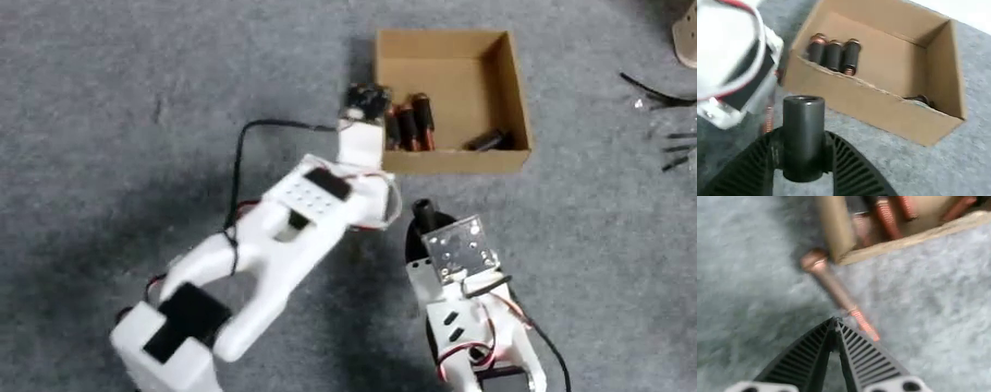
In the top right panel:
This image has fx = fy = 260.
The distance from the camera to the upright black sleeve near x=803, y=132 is 10.7 cm.
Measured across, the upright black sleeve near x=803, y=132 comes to 1.9 cm.
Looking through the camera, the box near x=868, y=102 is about 22.2 cm away.
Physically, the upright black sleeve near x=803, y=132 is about 3.7 cm in length.
